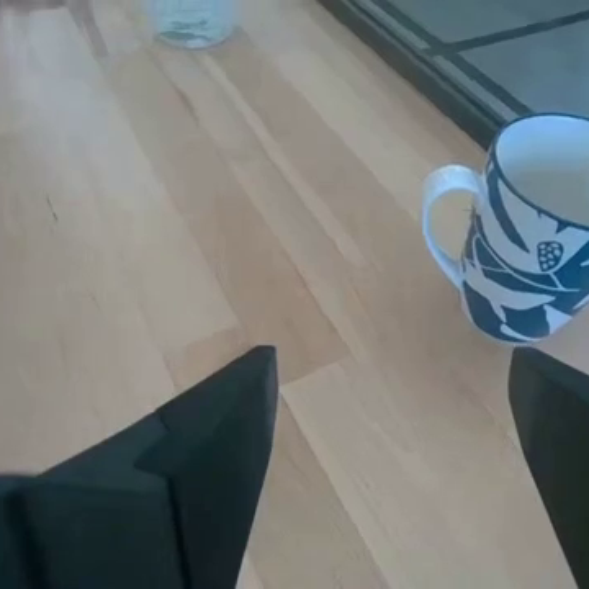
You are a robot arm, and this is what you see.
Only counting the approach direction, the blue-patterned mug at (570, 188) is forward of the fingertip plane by 8.0 in.
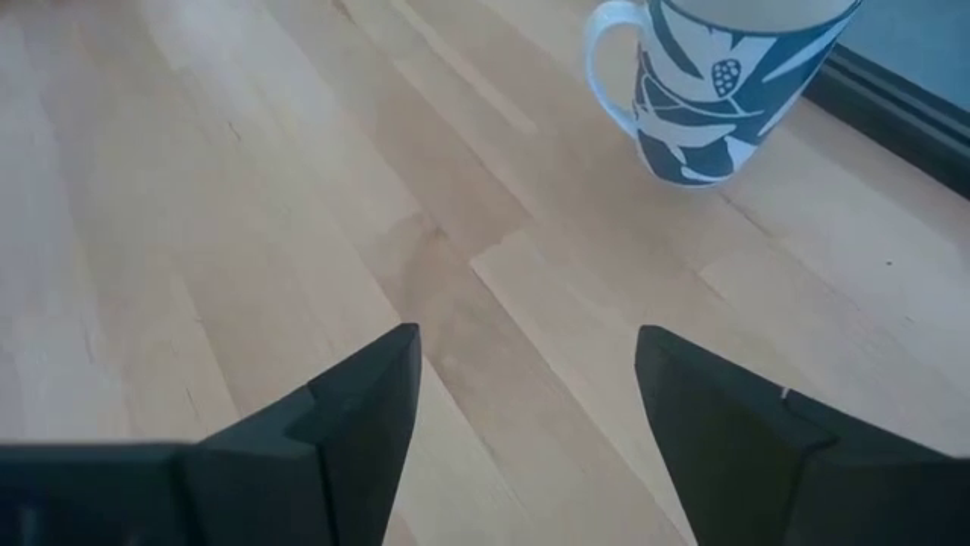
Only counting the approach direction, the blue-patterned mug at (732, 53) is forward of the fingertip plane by 4.9 in.
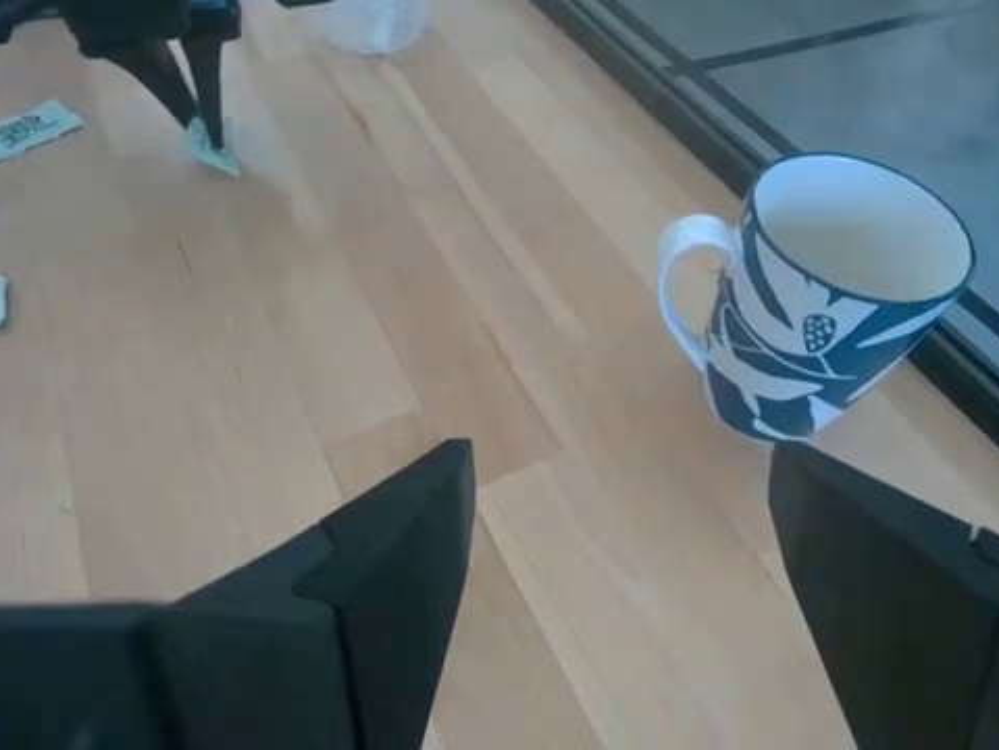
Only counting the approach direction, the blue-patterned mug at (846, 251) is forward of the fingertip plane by 7.9 in.
